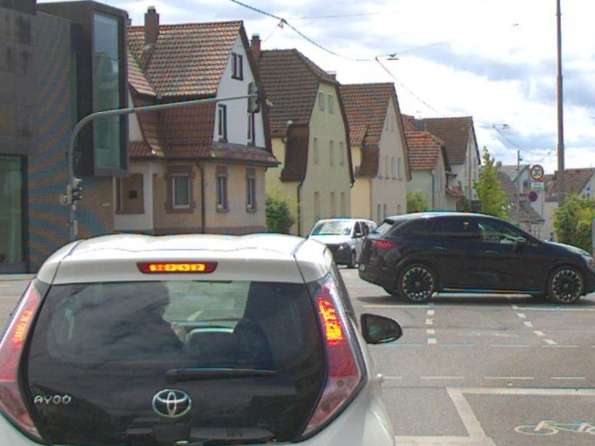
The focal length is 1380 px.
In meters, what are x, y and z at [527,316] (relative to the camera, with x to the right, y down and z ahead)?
(3.99, 1.56, 23.82)

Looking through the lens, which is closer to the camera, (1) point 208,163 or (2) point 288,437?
(2) point 288,437

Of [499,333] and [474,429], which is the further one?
[499,333]

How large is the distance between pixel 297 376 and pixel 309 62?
7480cm

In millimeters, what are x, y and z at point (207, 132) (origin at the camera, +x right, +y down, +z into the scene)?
(-4010, -3897, 62319)

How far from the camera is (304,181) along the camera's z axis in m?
75.2

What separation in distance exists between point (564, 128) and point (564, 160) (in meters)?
1.27

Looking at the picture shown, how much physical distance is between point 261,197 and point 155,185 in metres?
8.26

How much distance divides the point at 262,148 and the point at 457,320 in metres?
46.5

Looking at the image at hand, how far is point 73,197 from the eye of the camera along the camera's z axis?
1880 inches

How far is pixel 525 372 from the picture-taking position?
1468cm

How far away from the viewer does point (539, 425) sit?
1071 centimetres

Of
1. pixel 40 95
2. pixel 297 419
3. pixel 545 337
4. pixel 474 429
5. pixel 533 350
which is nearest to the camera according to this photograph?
pixel 297 419

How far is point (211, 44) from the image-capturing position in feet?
214

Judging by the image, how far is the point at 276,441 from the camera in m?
4.94

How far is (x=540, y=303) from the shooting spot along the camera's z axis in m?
26.7

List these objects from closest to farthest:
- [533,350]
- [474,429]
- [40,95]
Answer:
[474,429], [533,350], [40,95]

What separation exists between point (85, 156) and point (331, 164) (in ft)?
97.1

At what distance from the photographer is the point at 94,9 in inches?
2052

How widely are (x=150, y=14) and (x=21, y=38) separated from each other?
1996 cm

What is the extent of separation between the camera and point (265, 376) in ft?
15.9

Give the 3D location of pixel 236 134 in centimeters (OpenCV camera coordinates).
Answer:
(-286, -397, 6548)

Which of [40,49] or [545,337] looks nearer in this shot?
[545,337]
